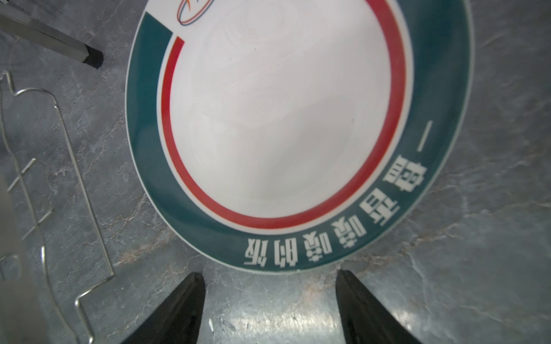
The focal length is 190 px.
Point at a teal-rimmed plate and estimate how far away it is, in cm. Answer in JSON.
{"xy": [295, 106], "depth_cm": 11.8}
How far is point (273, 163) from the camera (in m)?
0.12
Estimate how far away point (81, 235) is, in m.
0.20
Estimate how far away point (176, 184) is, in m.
0.14
